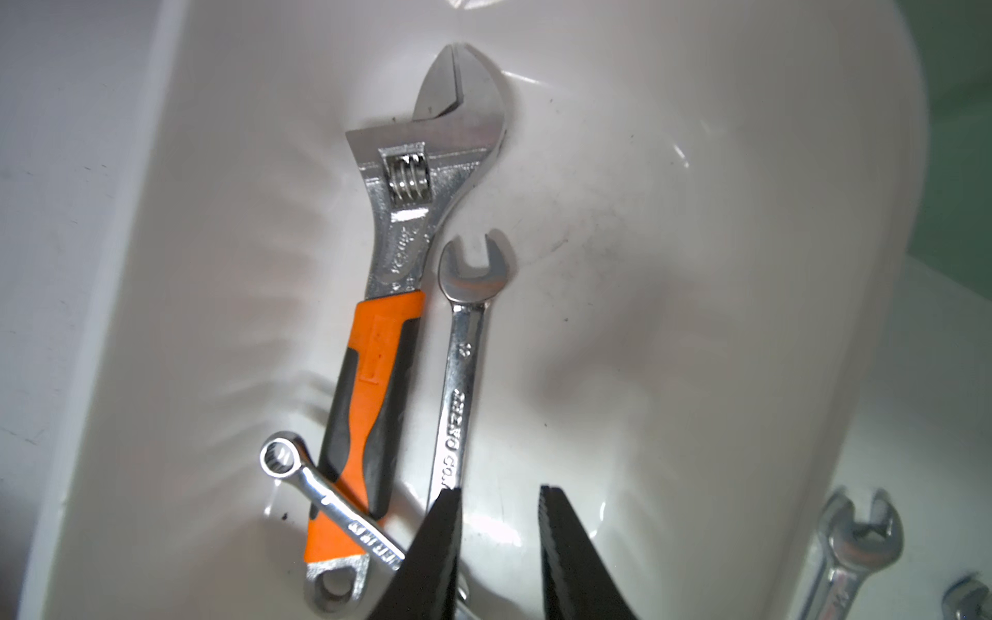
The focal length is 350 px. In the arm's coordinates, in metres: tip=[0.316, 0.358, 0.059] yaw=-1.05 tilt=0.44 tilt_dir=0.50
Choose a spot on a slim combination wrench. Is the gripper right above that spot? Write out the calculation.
Slim combination wrench: pixel (459, 386)
Where the gripper would land: (496, 442)
Offset right in the image ≈ -0.015 m
Offset up in the image ≈ 0.021 m
Image right, in the arm's axes = (cos(yaw), sin(yaw)) = (cos(-1.05), sin(-1.05)) = (0.498, -0.867)
Image up, in the arm's axes = (-sin(yaw), cos(yaw)) = (0.867, 0.498)
Move = offset right × image right + offset up × image up = -0.015 × (0.498, -0.867) + 0.021 × (0.867, 0.498) = (0.011, 0.023) m
Target = tip + move = (0.316, 0.358) + (0.011, 0.023) = (0.327, 0.381) m
Distance to move = √(0.011² + 0.023²) = 0.025 m
Lined up (within 0.02 m)? 0.025 ≥ 0.02, so no
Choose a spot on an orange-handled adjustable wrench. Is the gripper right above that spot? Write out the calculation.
Orange-handled adjustable wrench: pixel (398, 257)
Where the gripper would land: (496, 442)
Offset right in the image ≈ -0.037 m
Offset up in the image ≈ 0.066 m
Image right, in the arm's axes = (cos(yaw), sin(yaw)) = (cos(-1.05), sin(-1.05)) = (0.498, -0.867)
Image up, in the arm's axes = (-sin(yaw), cos(yaw)) = (0.867, 0.498)
Move = offset right × image right + offset up × image up = -0.037 × (0.498, -0.867) + 0.066 × (0.867, 0.498) = (0.039, 0.065) m
Target = tip + move = (0.316, 0.358) + (0.039, 0.065) = (0.355, 0.423) m
Distance to move = √(0.039² + 0.065²) = 0.076 m
Lined up (within 0.02 m)? 0.076 ≥ 0.02, so no
